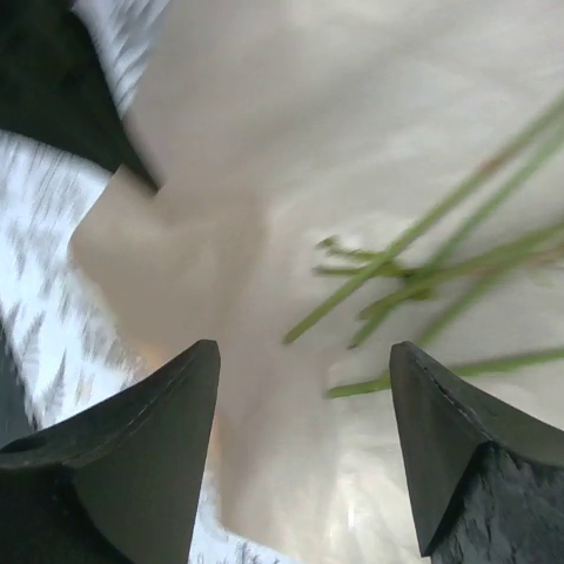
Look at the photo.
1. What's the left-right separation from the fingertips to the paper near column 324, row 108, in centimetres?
right: 1.1 centimetres
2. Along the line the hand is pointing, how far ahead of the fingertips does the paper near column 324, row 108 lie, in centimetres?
about 18.1 centimetres
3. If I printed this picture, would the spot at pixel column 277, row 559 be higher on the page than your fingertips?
no
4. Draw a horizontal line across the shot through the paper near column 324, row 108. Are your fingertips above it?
no
